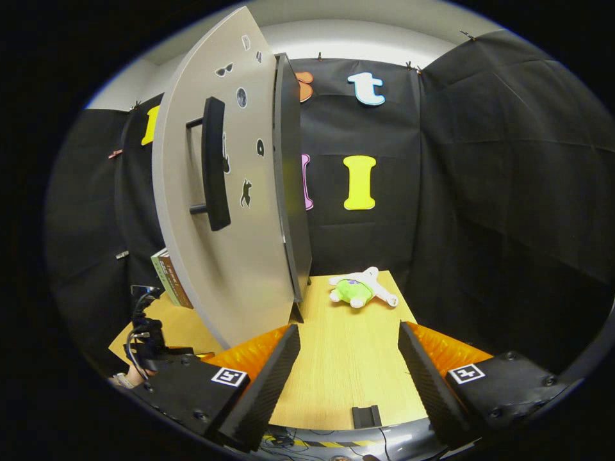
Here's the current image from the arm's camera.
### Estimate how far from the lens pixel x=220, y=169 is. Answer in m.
0.169 m

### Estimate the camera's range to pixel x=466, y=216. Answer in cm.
65.0 cm

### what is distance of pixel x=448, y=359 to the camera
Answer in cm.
7.0 cm

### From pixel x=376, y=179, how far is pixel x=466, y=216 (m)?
0.485 m

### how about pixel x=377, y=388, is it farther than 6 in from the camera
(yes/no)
yes

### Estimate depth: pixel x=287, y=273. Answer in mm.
546 mm

